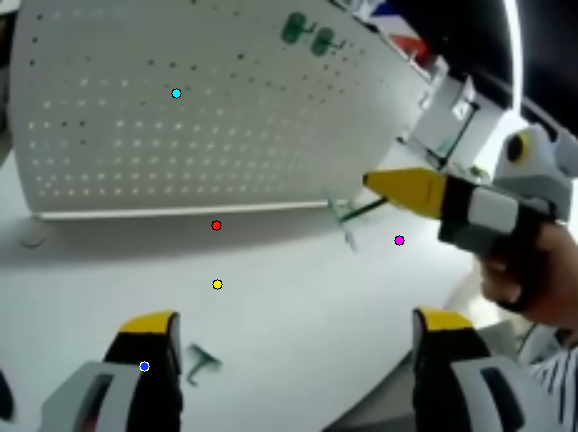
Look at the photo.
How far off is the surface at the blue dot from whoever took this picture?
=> 59 millimetres
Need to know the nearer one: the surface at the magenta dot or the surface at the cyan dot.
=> the surface at the cyan dot
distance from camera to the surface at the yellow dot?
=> 312 millimetres
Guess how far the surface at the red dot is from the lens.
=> 392 millimetres
